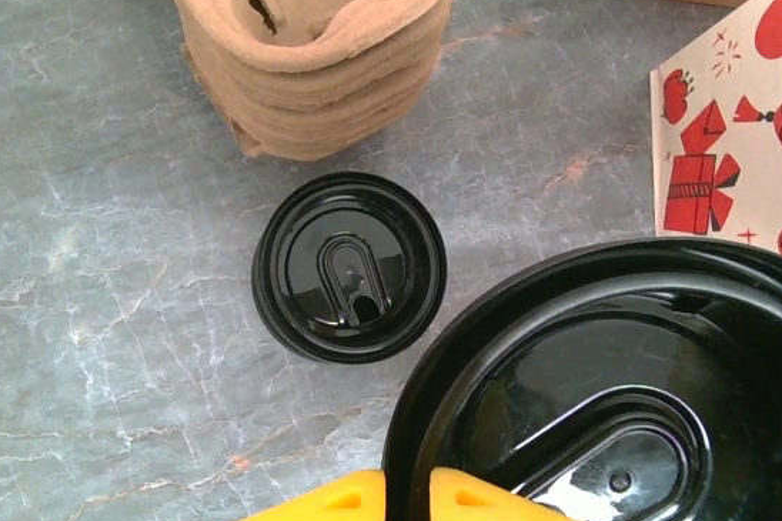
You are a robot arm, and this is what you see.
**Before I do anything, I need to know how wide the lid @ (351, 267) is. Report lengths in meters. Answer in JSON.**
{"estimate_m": 0.092}

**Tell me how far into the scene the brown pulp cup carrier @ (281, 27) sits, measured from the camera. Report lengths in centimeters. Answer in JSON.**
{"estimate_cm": 24.3}

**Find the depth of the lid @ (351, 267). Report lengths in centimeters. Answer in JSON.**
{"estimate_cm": 27.6}

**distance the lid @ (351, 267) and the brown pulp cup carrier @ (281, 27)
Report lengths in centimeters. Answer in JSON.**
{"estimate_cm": 11.2}

